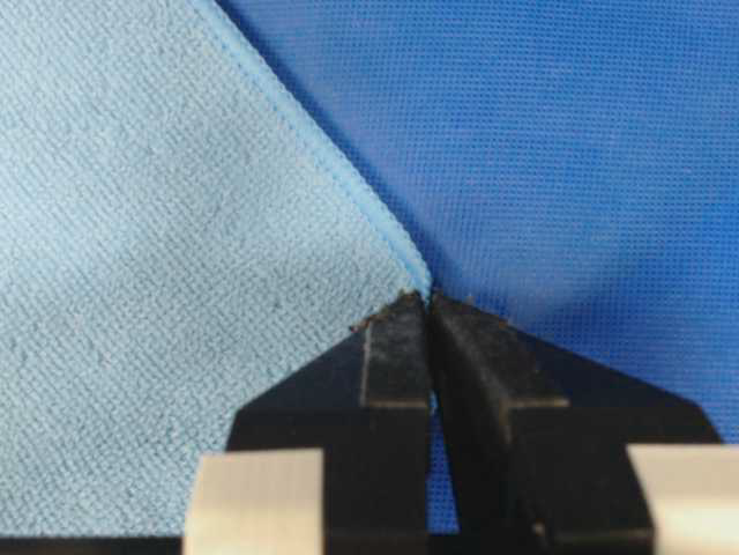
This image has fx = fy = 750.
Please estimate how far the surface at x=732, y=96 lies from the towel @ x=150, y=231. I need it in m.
The distance is about 0.129 m.
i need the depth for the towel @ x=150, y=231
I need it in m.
Roughly 0.168 m from the viewpoint.
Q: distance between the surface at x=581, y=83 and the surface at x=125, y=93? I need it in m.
It comes to 0.102 m.
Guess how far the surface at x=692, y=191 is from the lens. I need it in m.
About 0.155 m from the camera.
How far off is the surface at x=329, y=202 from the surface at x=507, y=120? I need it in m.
~0.043 m
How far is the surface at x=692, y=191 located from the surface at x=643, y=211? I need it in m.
approx 0.011 m
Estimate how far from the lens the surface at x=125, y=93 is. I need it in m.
Looks like 0.172 m.
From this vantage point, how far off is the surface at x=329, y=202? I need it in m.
Maybe 0.169 m.
